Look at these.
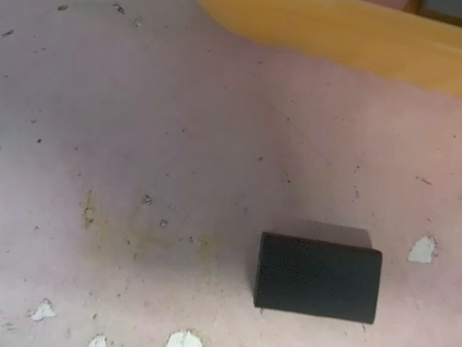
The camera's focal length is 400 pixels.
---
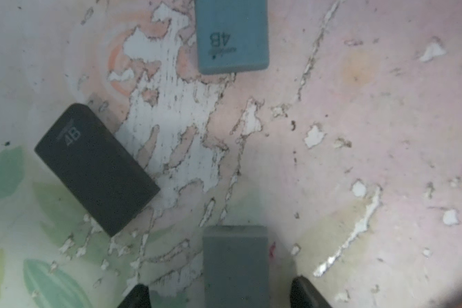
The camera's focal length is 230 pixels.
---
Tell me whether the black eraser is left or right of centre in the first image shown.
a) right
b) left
a) right

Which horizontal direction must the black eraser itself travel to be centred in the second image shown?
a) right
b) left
a) right

